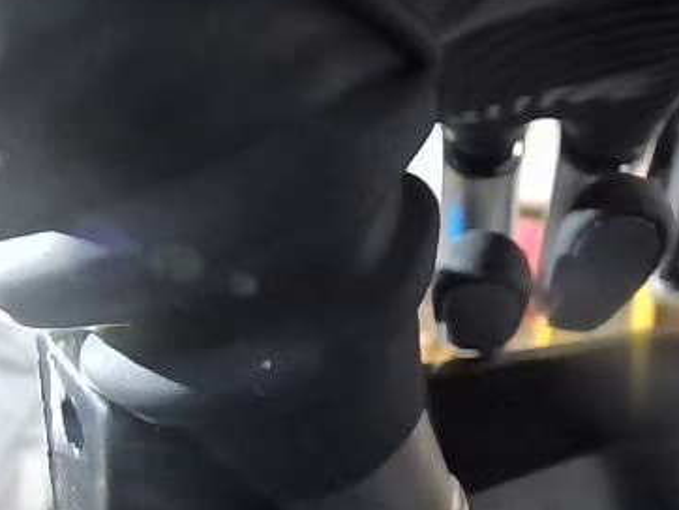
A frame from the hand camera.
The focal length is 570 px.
Q: Say how far the surface at 524,113 is from the surface at 402,160. (in centimeters) Answer in JSON.
A: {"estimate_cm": 4.0}
Q: Looking from the camera, how much further away is the surface at 599,186 than the surface at 220,19? (in centimeters) Answer in JSON.
A: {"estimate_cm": 6.0}
Q: Which of the surface at 494,197 and the surface at 402,160 is at the front, depth-wise? Answer in JSON.
A: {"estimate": "surface at 402,160"}
Q: the depth at the surface at 646,261? (in centimeters) Answer in JSON.
A: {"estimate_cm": 11.4}
Q: How far is the surface at 524,113 from where the picture was taken? (in centimeters) Answer in JSON.
A: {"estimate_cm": 9.9}
Q: Compute the depth of the surface at 415,190 in camera coordinates. (in centimeters) Answer in JSON.
A: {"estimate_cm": 7.8}
